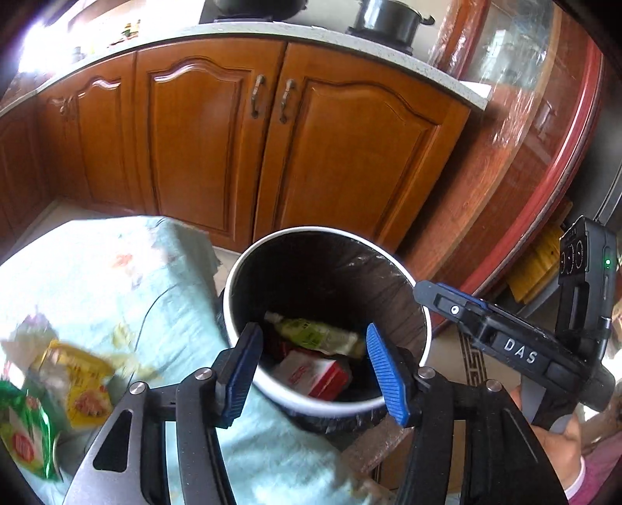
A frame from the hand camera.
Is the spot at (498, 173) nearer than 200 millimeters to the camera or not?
no
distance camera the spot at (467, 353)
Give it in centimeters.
Roughly 83.0 centimeters.
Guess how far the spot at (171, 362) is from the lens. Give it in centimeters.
Its depth is about 15.0 centimeters.
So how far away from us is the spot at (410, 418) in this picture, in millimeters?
61 millimeters or so.
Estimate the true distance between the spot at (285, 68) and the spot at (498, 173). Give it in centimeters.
I'd say 53.0 centimeters.
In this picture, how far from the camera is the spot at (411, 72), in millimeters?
Somewhere near 352 millimeters.
